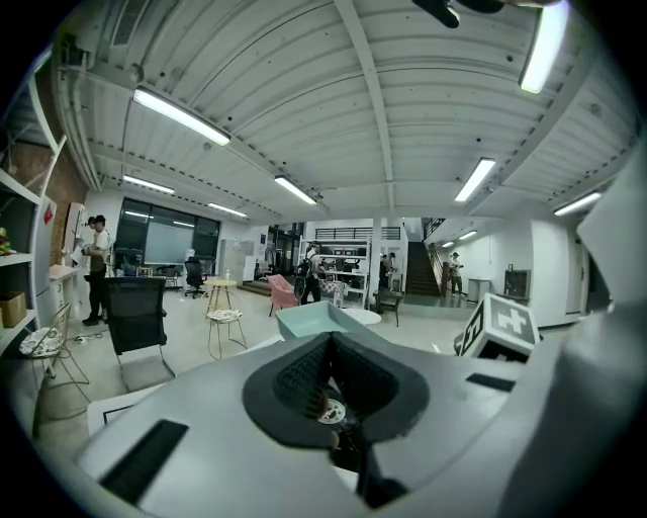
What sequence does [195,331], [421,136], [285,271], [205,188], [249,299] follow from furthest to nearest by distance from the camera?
[285,271] → [249,299] → [205,188] → [195,331] → [421,136]

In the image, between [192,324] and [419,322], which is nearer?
[192,324]

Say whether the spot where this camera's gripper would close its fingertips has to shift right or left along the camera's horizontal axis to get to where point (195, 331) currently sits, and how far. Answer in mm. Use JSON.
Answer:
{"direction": "left", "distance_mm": 2091}

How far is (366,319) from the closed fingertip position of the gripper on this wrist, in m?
1.494

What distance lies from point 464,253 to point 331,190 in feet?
15.168

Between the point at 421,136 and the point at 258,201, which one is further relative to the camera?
the point at 258,201

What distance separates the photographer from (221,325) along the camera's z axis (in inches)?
87.24

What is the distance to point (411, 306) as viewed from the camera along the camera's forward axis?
365.1cm

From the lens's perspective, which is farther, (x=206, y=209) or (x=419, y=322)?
(x=206, y=209)

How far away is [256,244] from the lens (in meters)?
5.070

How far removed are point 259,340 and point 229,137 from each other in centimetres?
271.8

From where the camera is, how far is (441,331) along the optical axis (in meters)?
2.431

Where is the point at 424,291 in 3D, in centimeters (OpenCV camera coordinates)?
(311.5, 108.3, 436.5)

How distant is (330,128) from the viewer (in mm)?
1623

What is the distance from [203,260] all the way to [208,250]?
1.277 feet

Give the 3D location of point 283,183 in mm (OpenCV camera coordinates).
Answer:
(-732, -1268, 2400)

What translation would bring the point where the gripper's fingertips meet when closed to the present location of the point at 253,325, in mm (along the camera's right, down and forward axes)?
(-1324, 1153, 2354)

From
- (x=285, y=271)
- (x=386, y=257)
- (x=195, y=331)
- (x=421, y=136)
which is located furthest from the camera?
(x=285, y=271)

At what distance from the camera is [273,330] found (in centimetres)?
239.1

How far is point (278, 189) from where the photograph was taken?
333.0 cm

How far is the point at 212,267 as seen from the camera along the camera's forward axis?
462.6cm

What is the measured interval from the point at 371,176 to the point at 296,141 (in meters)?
1.483

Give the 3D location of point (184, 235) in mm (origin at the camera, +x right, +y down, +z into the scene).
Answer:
(-4698, -758, 3959)

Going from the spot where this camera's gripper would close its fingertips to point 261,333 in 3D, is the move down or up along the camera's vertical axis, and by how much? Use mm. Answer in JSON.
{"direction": "down", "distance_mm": 1175}

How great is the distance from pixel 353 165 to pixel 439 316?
4.047 meters

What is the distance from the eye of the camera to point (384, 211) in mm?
3892

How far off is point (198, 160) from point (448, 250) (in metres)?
7.068
